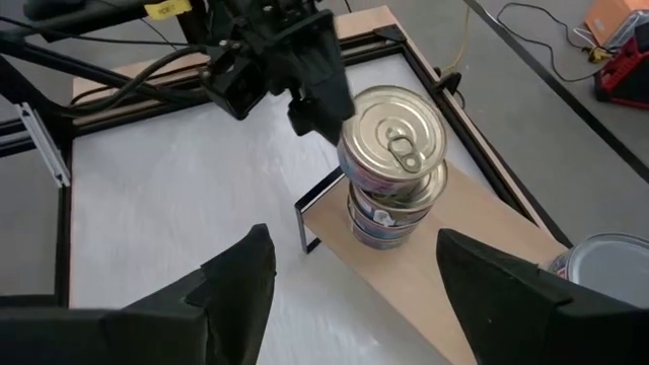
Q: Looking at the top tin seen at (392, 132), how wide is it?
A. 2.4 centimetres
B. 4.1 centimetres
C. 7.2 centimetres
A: C.
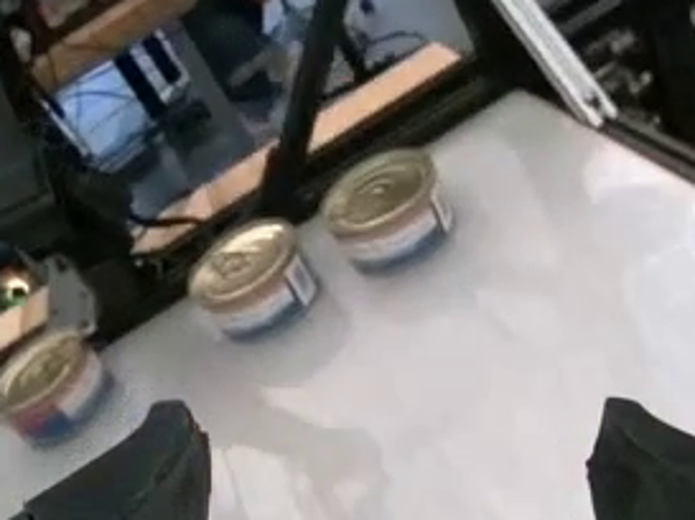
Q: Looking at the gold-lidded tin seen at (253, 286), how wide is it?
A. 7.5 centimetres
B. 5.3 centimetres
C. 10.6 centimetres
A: A.
